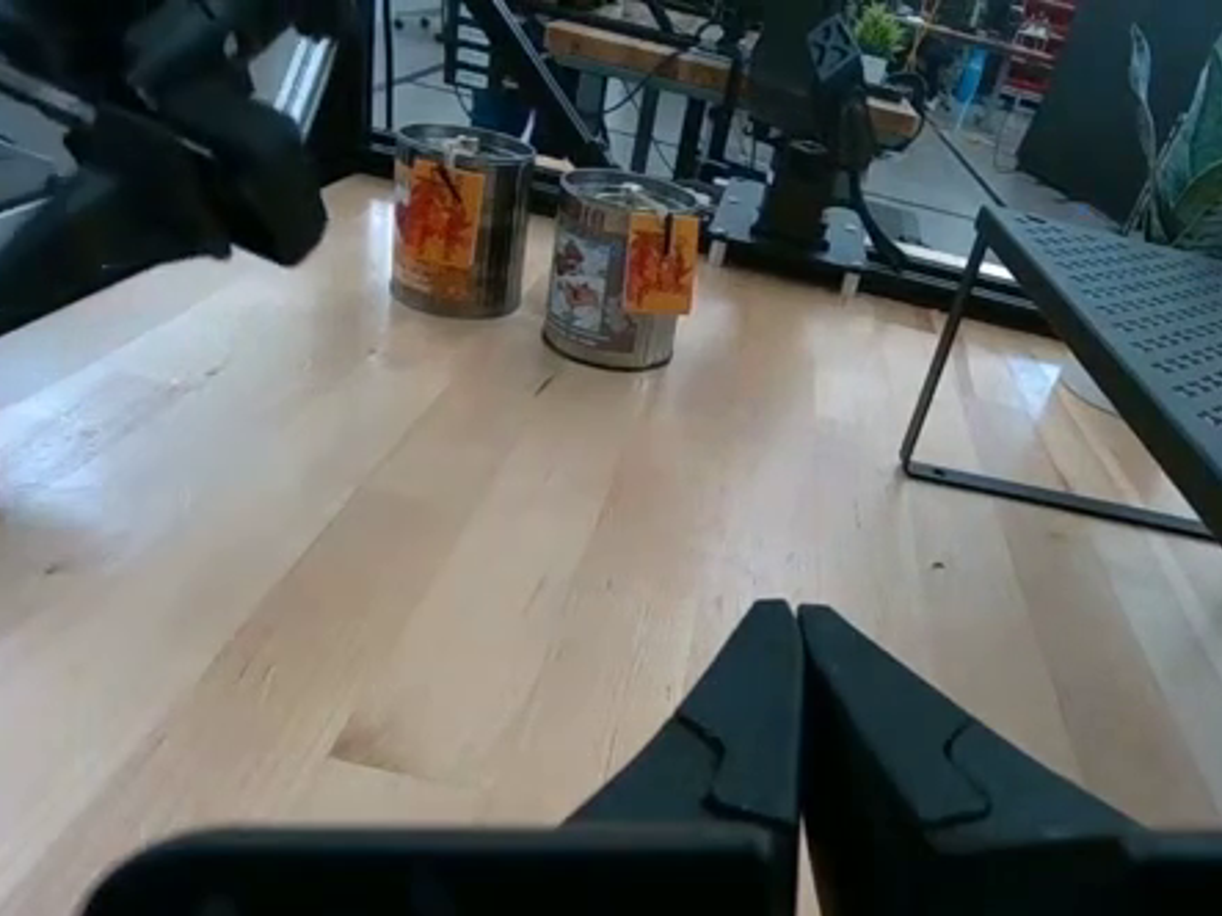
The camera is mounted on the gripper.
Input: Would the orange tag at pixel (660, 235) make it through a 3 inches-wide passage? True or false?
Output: True.
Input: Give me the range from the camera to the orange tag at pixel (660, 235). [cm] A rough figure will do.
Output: About 45 centimetres.
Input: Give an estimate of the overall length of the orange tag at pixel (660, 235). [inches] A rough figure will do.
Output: About 2 inches.
